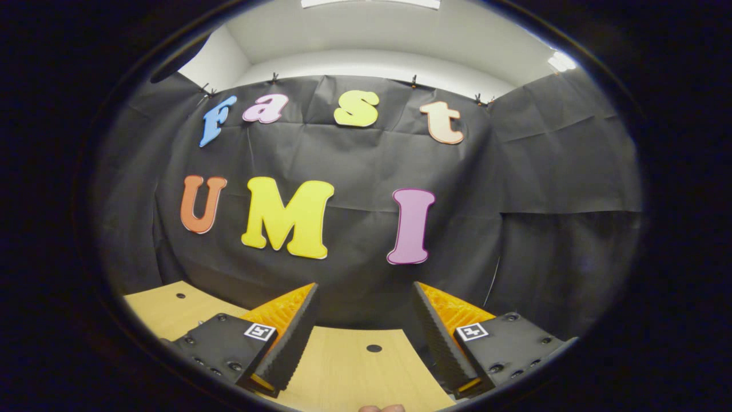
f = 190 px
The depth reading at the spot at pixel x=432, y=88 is 99.9 centimeters.
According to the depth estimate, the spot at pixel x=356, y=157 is 86.2 centimeters from the camera.
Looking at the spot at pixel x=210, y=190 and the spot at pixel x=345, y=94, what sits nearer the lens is the spot at pixel x=210, y=190.
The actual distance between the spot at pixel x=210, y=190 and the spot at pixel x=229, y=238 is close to 30.0 centimeters.
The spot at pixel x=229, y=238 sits 72.9 centimeters from the camera.
